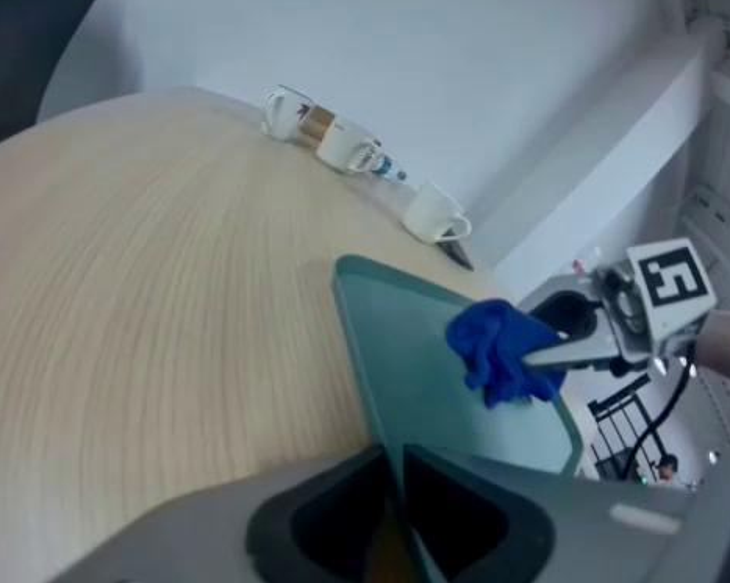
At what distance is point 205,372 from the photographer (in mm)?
84

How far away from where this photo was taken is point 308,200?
27.1 cm

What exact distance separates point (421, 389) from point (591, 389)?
2.187m

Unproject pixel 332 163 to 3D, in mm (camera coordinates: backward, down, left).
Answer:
(-442, -251, 64)

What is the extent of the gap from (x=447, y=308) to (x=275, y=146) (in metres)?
0.388

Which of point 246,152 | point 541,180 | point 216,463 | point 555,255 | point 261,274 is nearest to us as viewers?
point 216,463

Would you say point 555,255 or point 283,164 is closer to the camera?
point 283,164

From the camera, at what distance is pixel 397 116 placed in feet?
2.422

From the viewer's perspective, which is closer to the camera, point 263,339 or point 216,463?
point 216,463

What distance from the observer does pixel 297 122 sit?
0.407 meters

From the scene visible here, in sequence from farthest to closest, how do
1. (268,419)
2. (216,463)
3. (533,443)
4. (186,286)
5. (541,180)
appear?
(541,180) → (533,443) → (186,286) → (268,419) → (216,463)

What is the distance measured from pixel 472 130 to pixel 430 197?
717 millimetres

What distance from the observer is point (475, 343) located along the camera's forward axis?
0.591 ft

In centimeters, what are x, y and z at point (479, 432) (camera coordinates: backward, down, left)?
(-14.6, 10.5, -8.7)

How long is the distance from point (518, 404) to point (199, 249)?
12.07 inches

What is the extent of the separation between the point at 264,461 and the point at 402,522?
3.13 inches

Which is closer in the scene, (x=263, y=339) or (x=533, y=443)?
(x=263, y=339)

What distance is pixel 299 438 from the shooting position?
0.085m

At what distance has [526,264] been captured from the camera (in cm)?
105.7

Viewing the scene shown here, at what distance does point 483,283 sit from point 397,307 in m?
0.382

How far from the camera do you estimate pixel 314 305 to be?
5.96 inches

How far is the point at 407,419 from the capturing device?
12.8cm

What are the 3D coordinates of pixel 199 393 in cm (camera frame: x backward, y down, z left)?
(-7.7, 3.8, 6.6)
